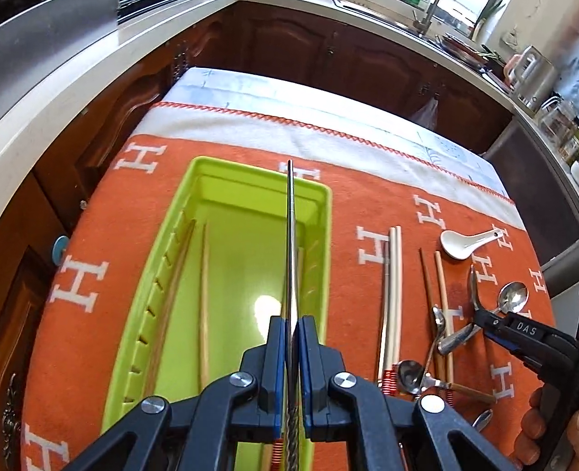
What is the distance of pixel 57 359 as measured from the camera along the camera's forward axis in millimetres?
140

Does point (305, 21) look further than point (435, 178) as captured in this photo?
Yes

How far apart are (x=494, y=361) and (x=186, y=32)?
72.2cm

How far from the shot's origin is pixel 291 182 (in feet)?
0.61

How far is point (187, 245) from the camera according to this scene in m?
0.22

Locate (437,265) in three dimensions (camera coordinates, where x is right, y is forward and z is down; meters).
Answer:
(0.164, 0.281, 0.031)

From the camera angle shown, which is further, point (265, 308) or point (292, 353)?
point (265, 308)

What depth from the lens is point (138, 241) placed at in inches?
8.40

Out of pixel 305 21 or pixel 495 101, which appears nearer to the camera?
pixel 305 21

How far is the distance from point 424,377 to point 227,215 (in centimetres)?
22.6

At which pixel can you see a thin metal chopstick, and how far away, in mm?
(291, 228), 169 mm

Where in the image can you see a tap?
(428,18)

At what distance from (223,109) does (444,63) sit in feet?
2.80

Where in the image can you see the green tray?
[136, 310]

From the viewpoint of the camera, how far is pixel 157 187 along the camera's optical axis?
0.25 meters

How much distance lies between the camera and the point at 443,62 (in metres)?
0.73

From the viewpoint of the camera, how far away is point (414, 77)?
0.81 m

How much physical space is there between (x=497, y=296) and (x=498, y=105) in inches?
37.64

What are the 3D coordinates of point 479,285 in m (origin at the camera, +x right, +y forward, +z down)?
(0.236, 0.288, 0.058)

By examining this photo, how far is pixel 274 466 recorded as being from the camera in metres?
0.14
